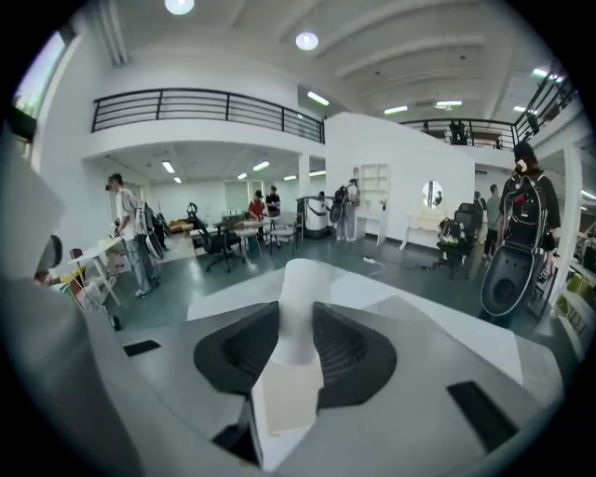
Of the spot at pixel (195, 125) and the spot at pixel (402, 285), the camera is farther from the spot at pixel (195, 125).
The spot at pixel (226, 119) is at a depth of 2.18 metres.
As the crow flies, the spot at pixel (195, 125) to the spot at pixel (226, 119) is 0.66 metres.
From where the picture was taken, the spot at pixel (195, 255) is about 2.56 metres away.
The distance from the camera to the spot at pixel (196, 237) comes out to 2.43 metres.
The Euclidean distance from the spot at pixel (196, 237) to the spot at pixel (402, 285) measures 3.49 metres.
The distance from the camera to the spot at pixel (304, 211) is 3.31 metres.
